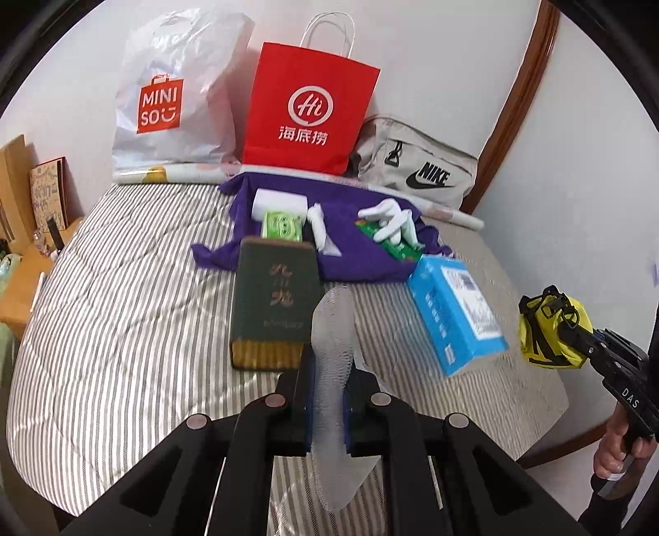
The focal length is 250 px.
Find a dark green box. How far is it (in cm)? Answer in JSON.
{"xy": [272, 297], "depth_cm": 20.4}
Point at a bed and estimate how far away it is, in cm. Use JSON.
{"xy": [124, 313], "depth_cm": 20.9}
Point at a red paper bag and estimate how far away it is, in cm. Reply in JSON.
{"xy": [309, 111], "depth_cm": 39.6}
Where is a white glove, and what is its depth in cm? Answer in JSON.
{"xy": [391, 225], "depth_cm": 38.2}
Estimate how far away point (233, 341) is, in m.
0.175
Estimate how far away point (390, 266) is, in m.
0.326
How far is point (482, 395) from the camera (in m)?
0.270
